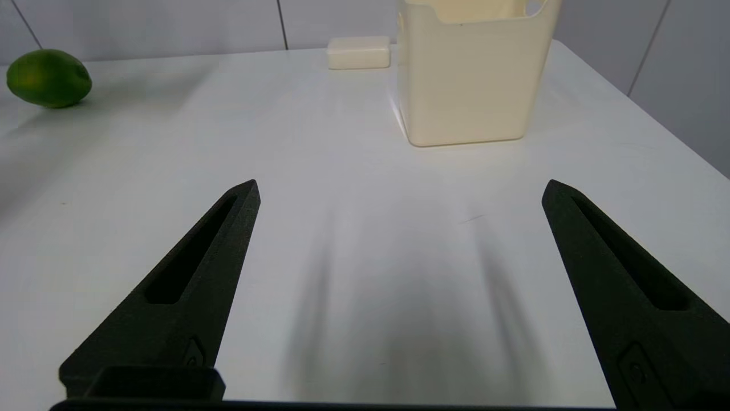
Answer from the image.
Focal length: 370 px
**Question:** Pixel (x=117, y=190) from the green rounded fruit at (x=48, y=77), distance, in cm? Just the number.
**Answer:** 21.4

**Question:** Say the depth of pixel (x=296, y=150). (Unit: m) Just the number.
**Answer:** 0.373

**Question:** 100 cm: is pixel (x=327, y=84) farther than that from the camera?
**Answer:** no

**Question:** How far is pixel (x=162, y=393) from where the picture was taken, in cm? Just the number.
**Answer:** 6.3

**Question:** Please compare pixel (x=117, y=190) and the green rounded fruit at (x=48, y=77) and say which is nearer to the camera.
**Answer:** pixel (x=117, y=190)

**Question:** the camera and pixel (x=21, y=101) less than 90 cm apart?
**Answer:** yes

